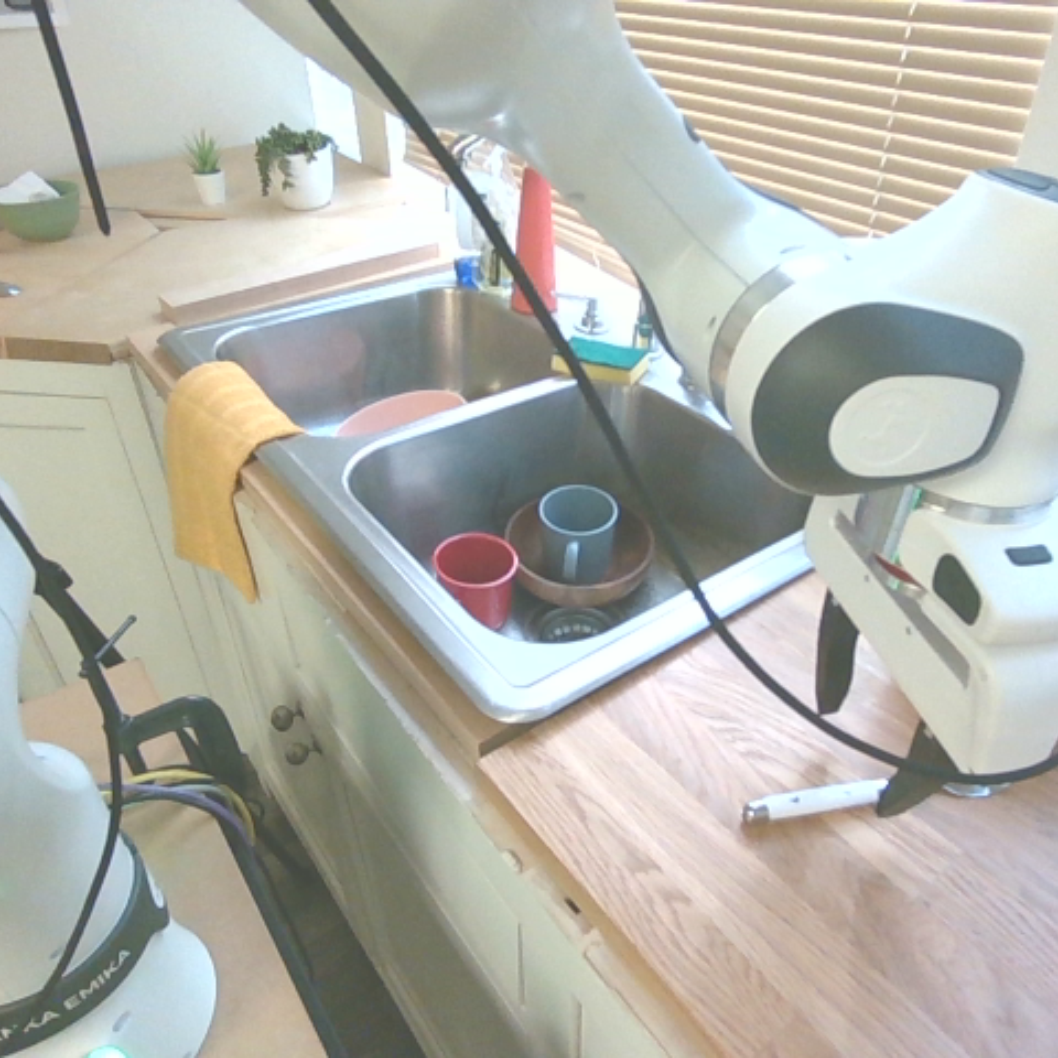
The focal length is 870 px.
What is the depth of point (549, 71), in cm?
27.9
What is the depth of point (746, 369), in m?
0.349
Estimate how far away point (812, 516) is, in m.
0.546
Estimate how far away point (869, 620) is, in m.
0.490
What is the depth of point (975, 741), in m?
0.406
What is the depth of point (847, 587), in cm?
51.1
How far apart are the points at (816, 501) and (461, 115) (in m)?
0.347
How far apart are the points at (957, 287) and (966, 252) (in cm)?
1.4
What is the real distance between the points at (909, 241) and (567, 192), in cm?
14.5
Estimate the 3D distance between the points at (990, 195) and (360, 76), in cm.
24.2
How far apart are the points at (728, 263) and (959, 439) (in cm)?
12.5
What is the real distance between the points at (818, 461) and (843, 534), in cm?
18.4
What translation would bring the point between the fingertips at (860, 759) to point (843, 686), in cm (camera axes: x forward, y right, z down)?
2.0, -0.4, -4.2
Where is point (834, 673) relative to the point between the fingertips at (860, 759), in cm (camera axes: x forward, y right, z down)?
1.1, -1.3, -5.2
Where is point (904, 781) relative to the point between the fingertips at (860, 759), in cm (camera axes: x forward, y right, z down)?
-6.6, 0.1, -0.5
